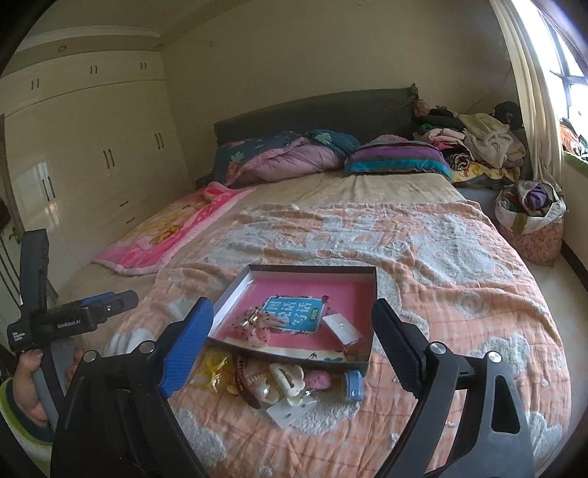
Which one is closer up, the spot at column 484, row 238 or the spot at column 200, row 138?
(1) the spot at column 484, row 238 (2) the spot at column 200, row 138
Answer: 1
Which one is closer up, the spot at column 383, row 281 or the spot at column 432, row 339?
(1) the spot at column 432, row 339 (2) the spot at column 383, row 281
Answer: 1
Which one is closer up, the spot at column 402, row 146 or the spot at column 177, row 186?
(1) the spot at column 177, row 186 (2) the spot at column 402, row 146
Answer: 2
